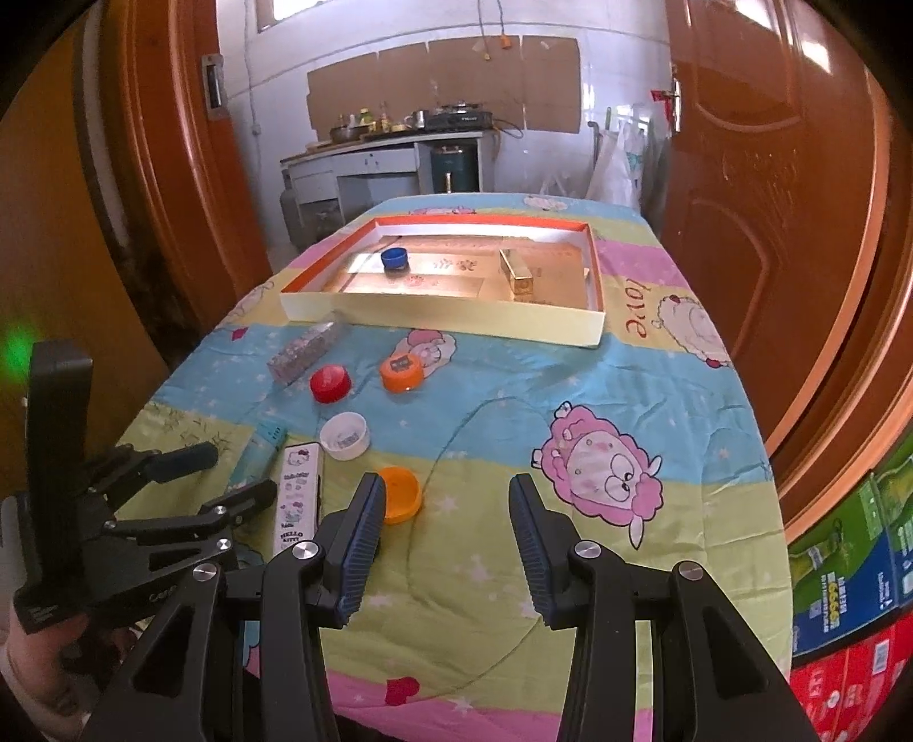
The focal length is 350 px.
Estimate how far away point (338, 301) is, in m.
0.30
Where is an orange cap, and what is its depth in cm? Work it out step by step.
Location: (400, 372)
Edges: (381, 377), (422, 367)
Size in the image = √((422 - 381)² + (377 - 367)²) = 42 px
True size ≈ 2.9 cm
Depth = focal length · true size / size in the image = 350 · 2.9 / 42 = 24.2 cm
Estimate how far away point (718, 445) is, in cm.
18.4
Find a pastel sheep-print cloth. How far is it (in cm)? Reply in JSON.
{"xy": [635, 436], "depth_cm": 19.7}
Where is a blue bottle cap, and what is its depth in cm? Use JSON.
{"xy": [394, 258], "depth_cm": 36.7}
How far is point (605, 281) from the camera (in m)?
0.34
